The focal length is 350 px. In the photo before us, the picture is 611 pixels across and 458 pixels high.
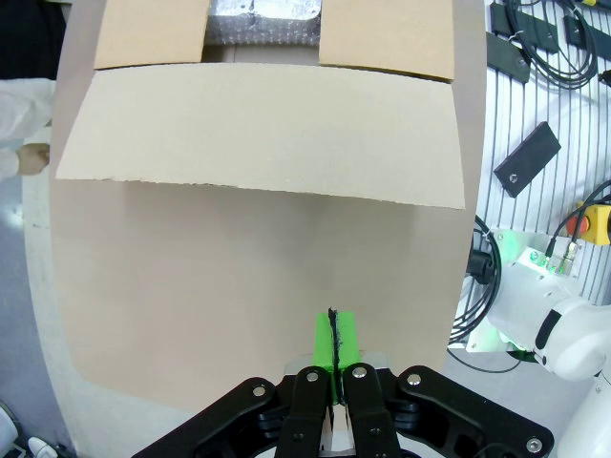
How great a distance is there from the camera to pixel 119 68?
11.13 inches

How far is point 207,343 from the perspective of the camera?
1.478 feet

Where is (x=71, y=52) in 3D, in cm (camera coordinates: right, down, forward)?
(-33.8, -26.5, 37.4)

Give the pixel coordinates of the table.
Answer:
[248,277]

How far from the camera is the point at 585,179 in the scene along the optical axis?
20.34 inches

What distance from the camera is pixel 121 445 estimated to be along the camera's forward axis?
1604 millimetres

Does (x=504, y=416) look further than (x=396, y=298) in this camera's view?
No

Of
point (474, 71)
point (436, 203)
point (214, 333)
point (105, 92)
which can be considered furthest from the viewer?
point (214, 333)

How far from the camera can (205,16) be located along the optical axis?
0.271 metres

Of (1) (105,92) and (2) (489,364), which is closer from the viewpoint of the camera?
(1) (105,92)

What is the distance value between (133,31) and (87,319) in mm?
418

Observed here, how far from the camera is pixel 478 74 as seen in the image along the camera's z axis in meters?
0.363

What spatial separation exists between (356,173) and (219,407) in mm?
189

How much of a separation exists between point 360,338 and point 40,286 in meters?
1.760

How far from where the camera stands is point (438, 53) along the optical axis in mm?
270

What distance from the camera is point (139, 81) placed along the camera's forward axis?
0.890 ft

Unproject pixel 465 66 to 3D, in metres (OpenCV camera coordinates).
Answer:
(0.201, -0.207, 0.363)

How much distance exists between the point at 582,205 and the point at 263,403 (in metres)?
0.647
